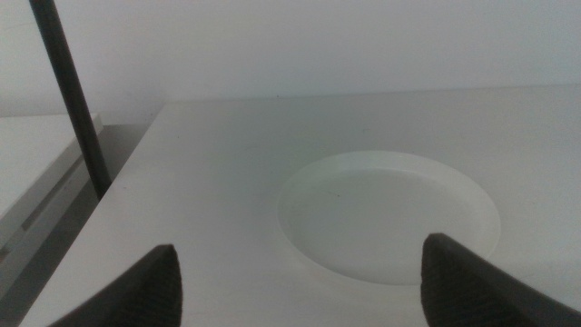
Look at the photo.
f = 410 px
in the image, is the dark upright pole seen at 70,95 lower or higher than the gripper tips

higher

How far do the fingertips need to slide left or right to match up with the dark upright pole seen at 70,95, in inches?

8.3 to the left

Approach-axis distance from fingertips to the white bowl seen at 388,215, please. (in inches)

9.2

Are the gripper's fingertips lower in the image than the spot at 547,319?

no

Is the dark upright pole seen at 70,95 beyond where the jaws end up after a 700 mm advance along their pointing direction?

no

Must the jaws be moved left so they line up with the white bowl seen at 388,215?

no

